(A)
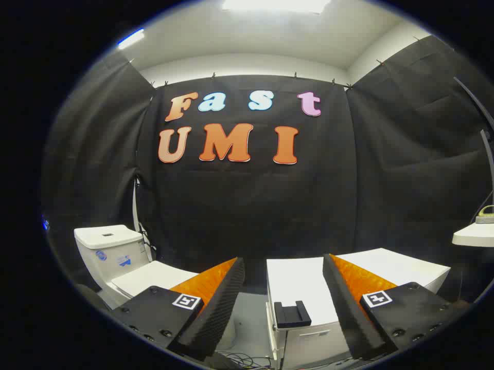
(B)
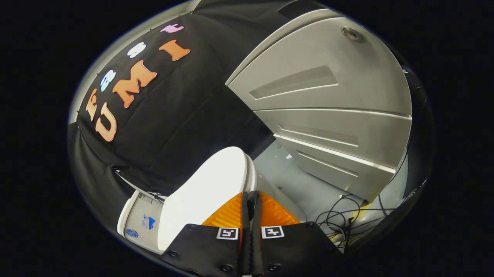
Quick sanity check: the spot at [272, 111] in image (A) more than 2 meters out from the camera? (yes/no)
no
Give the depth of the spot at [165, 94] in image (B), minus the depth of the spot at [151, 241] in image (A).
-0.75 meters
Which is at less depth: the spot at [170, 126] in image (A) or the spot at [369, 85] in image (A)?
the spot at [369, 85] in image (A)
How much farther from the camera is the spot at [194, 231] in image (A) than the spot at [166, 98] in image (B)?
0.60 meters
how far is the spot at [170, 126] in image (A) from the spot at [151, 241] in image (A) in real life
~1.25 meters
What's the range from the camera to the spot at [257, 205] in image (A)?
~1.13 meters
